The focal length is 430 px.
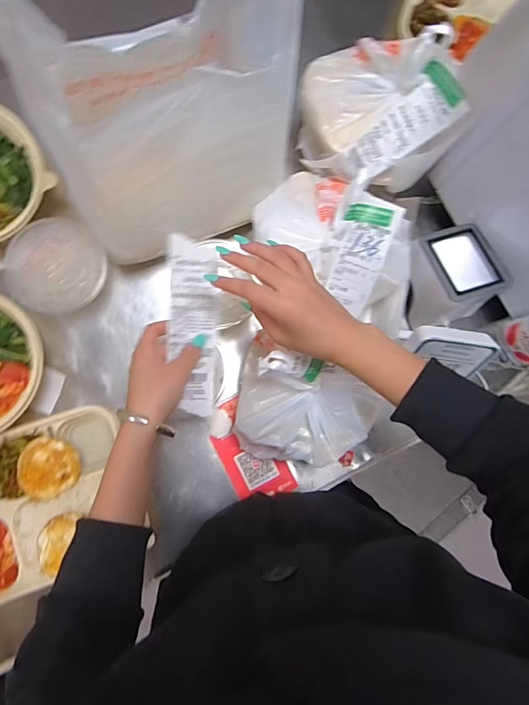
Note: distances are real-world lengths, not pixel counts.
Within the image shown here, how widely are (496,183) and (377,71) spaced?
0.196m

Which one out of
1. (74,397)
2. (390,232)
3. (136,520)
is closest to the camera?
(136,520)

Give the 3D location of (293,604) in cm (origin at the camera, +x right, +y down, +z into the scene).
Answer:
(1.8, 15.1, 25.9)

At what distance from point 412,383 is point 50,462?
16.51 inches

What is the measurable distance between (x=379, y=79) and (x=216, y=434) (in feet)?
1.577

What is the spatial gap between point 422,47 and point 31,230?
48.8cm

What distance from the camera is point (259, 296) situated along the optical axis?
392 millimetres

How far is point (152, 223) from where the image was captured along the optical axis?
49.2cm

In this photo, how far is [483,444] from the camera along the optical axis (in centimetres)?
35.9

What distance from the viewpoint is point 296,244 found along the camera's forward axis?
1.730 ft

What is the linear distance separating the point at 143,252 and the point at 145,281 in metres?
0.062

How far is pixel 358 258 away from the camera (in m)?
0.516

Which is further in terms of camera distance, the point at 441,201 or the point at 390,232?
the point at 441,201

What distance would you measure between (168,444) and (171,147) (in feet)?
1.181

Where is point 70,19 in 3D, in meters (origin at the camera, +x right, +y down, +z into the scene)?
(-0.613, -1.049, 1.359)

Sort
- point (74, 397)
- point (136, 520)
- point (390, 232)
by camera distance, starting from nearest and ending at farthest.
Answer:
point (136, 520) < point (390, 232) < point (74, 397)

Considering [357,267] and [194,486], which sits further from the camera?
[194,486]

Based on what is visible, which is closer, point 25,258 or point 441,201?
point 25,258

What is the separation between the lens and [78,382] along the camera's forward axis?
0.573m

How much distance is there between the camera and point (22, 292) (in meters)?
0.513

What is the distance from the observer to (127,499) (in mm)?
392

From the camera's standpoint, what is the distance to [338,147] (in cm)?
51.4

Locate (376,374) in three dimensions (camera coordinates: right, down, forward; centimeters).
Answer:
(10.4, 2.0, 40.2)
